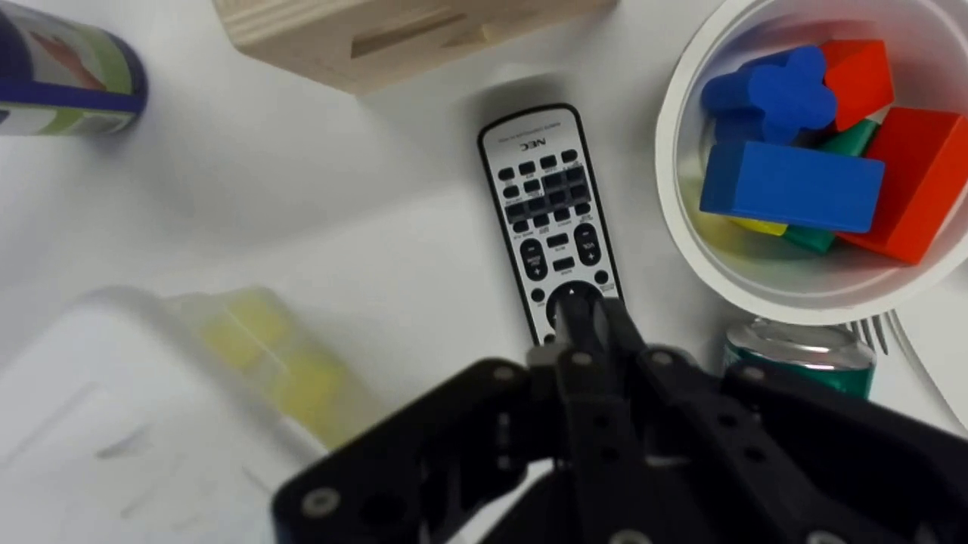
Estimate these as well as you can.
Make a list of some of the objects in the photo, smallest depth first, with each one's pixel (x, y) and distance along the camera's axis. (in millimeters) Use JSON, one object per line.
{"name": "blue block", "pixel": [749, 180], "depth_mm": 225}
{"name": "red block", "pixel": [924, 153], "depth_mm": 233}
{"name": "blue block", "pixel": [810, 60], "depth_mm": 236}
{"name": "blue block", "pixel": [785, 97], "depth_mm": 238}
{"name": "red block", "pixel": [858, 74], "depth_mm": 245}
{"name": "green block", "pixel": [854, 142], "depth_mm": 253}
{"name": "green metal can", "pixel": [836, 357], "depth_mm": 254}
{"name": "blue block", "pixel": [741, 125], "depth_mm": 255}
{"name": "yellow block", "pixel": [776, 230], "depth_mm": 261}
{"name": "green block", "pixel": [818, 241], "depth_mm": 263}
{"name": "white plastic container", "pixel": [772, 278], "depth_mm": 268}
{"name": "silver fork", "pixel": [862, 329], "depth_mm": 299}

